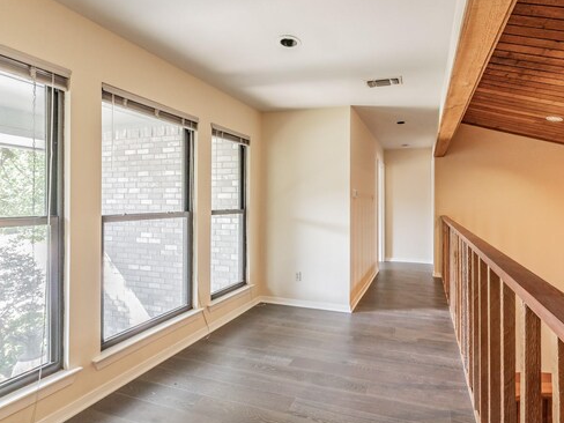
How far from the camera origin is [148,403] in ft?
7.38

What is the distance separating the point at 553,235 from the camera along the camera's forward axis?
4.67m

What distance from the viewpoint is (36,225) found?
2021 millimetres

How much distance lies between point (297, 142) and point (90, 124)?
2.38m

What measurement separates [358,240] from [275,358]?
211cm

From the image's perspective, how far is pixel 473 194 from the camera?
512 centimetres

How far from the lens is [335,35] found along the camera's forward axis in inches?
89.5

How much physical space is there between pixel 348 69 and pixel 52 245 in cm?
246

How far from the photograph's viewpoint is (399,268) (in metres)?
6.32

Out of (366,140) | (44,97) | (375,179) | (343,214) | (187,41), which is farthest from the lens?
(375,179)

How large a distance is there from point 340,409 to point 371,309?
6.60 feet

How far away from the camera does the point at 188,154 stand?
319cm

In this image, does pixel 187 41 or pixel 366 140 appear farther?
pixel 366 140

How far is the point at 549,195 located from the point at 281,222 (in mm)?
3868

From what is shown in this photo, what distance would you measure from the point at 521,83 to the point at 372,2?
1803 mm

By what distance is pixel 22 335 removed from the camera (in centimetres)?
200

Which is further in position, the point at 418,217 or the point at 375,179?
the point at 418,217

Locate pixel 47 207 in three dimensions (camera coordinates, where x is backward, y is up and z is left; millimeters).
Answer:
(-2080, 26, 1335)

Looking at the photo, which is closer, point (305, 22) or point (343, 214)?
point (305, 22)

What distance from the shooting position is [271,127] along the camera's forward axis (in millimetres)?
4278

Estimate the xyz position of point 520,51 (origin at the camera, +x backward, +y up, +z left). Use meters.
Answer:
(-2.24, 1.10, -1.64)

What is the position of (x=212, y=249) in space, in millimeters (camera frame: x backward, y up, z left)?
(-3497, -370, 684)

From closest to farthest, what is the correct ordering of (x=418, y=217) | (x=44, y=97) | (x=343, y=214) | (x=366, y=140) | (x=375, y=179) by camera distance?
(x=44, y=97), (x=343, y=214), (x=366, y=140), (x=375, y=179), (x=418, y=217)
